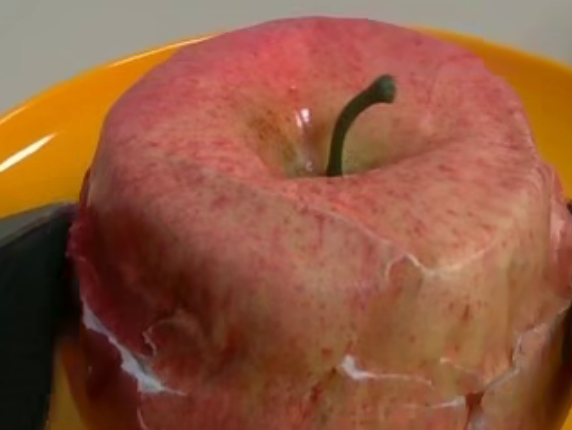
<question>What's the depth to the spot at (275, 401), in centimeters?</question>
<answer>That's 7.3 cm.</answer>
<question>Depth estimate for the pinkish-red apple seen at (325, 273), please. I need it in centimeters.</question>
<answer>7.1 cm or so.</answer>
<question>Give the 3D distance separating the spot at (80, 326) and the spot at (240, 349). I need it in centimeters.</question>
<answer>The distance is about 2.6 cm.</answer>
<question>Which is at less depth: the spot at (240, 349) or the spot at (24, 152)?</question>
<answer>Should be the spot at (240, 349).</answer>
